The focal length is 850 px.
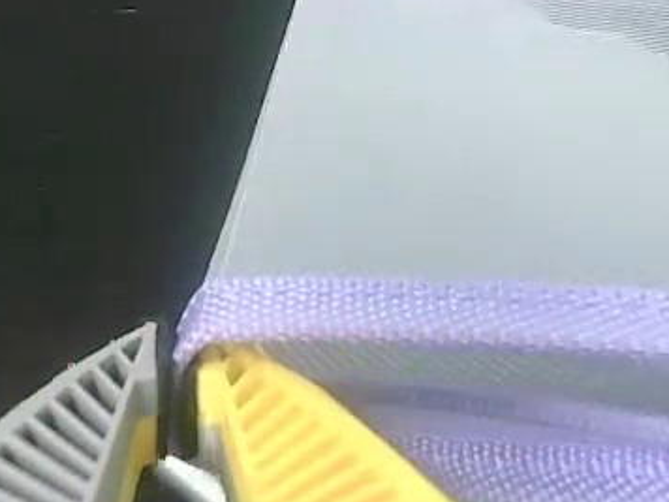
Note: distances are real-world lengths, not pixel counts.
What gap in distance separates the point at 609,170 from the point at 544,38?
5.4 cm

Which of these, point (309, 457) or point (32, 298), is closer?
point (309, 457)

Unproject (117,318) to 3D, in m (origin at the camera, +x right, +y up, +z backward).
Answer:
(-0.056, -0.018, -0.219)

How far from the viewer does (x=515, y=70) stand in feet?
0.850

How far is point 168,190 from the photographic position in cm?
24.4

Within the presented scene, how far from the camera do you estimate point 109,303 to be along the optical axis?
22.1cm

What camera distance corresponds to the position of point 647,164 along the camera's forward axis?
0.795ft

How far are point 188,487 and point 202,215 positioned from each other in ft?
0.254

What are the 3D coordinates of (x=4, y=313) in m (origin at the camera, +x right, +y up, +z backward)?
(-0.086, -0.016, -0.218)

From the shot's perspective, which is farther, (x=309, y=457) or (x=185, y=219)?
(x=185, y=219)

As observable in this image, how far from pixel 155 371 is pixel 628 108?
0.610 feet

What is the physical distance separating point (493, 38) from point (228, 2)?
9.1cm

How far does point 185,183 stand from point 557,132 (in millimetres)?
106

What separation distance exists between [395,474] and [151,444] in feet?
0.125

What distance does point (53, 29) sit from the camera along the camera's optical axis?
28.2 centimetres

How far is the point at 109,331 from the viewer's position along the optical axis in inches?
8.52

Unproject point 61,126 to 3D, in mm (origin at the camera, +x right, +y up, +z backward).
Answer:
(-84, 38, -256)

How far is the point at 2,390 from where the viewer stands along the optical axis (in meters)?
0.206

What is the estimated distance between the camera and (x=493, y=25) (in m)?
0.268

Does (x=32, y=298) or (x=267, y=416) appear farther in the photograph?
(x=32, y=298)

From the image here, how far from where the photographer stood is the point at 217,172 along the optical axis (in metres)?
0.247
